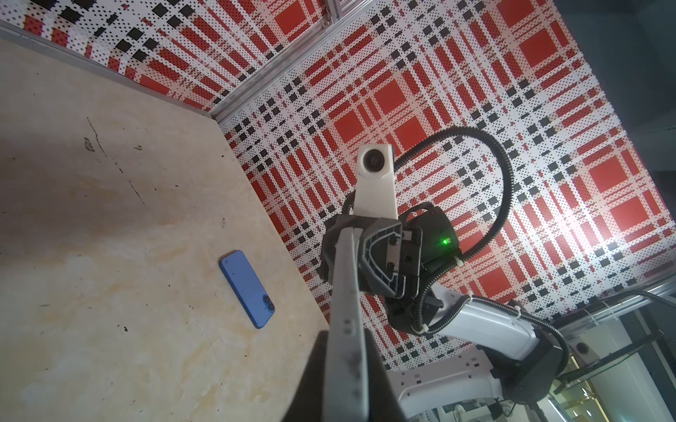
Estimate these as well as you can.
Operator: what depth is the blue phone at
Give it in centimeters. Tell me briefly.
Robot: 47.0 centimeters or so.
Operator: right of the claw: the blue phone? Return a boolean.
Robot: False
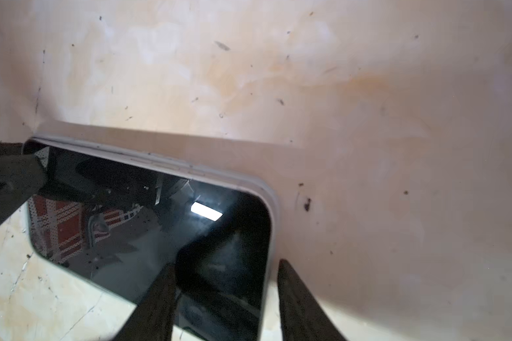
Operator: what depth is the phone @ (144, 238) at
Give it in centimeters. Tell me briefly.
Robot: 11.5 centimeters or so.
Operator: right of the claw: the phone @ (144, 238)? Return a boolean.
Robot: False
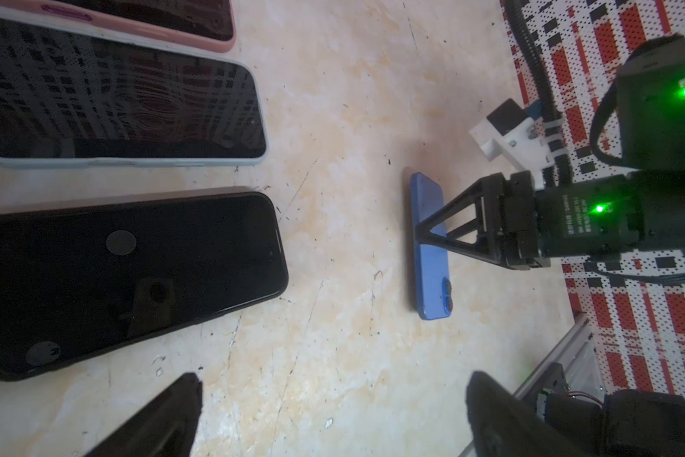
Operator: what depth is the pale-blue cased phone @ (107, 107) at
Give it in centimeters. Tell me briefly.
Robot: 15.8 centimeters or so.
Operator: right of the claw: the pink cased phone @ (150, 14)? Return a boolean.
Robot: False
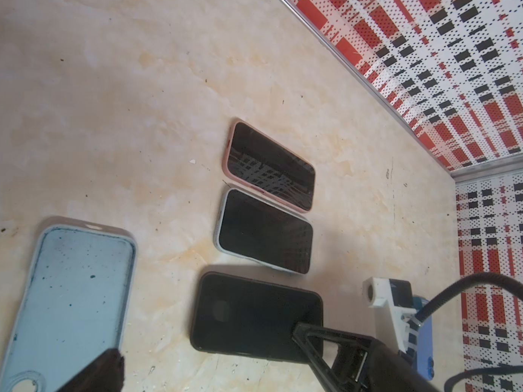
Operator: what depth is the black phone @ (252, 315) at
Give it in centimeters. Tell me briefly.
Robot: 29.9 centimeters or so.
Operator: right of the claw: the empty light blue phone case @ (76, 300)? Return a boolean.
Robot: False
